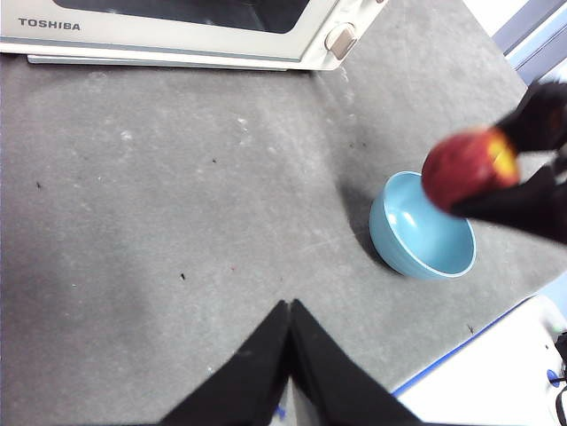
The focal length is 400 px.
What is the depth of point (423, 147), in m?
0.59
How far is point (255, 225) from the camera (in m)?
0.38
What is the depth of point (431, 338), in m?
0.41
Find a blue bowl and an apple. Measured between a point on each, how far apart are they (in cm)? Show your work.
Blue bowl: at (426, 243), depth ≈ 46.2 cm
Apple: at (471, 163), depth ≈ 29.2 cm
Gap in the image plane ≈ 7.5 cm
Depth gap = 46.2 − 29.2 = 17.0 cm
Distance = √(gap in the image plane² + depth gap²) = √(7.5² + 17.0²) = 18.6 cm
